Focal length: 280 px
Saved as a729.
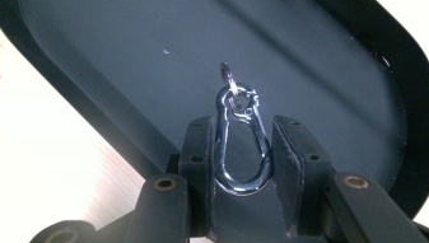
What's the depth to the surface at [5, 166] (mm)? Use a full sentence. The surface at [5, 166] is at a depth of 181 mm.
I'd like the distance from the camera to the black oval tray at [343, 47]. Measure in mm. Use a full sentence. The depth at the black oval tray at [343, 47] is 176 mm.
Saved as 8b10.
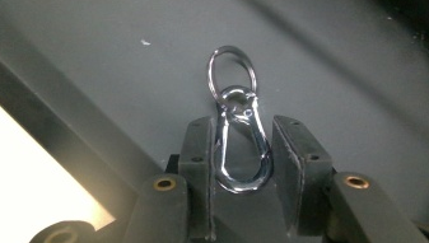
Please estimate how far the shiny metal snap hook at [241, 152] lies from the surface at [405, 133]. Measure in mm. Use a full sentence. The segment joining the shiny metal snap hook at [241, 152] and the surface at [405, 133] has a length of 81 mm.
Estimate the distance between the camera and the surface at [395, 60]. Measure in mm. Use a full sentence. The depth of the surface at [395, 60] is 132 mm.
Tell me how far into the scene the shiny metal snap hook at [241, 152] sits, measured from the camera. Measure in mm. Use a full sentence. The camera sees the shiny metal snap hook at [241, 152] at a depth of 117 mm.
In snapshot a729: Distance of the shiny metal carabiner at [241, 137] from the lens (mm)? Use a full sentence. The shiny metal carabiner at [241, 137] lies at roughly 178 mm from the camera.
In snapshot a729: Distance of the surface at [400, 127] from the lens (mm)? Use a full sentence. The surface at [400, 127] sits 171 mm from the camera.
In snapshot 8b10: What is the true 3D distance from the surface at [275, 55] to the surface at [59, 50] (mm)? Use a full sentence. distance from the surface at [275, 55] to the surface at [59, 50] is roughly 109 mm
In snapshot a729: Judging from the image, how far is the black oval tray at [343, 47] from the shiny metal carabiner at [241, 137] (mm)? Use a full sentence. Taking depth into account, the black oval tray at [343, 47] and the shiny metal carabiner at [241, 137] are 87 mm apart.
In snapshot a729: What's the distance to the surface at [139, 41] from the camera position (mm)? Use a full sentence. The surface at [139, 41] has a depth from the camera of 182 mm.
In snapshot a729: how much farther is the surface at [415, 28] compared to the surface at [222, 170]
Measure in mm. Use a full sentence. Seen from the camera, the surface at [415, 28] lies further off than the surface at [222, 170] by about 73 mm.
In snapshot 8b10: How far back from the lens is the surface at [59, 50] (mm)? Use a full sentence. The camera is separated from the surface at [59, 50] by 140 mm.
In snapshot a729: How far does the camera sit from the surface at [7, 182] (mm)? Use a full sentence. Looking through the camera, the surface at [7, 182] is about 180 mm away.
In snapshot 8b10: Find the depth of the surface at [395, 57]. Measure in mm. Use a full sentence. Looking through the camera, the surface at [395, 57] is about 132 mm away.
